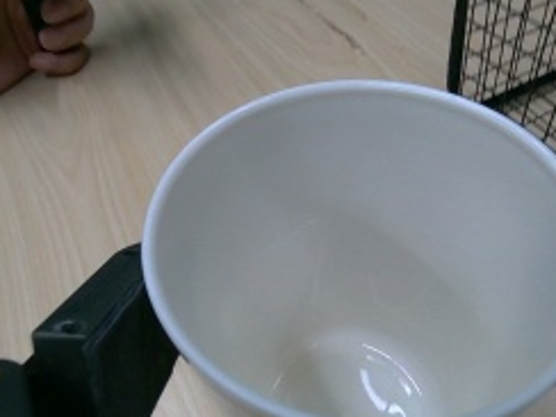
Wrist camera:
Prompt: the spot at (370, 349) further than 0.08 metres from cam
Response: Yes.

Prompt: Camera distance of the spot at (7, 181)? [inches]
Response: Approximately 11.4 inches.

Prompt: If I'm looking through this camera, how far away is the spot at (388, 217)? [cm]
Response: Approximately 10.6 centimetres.

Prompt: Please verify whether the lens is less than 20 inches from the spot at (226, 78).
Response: Yes.

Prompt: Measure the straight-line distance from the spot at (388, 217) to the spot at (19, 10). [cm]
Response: Approximately 31.7 centimetres.

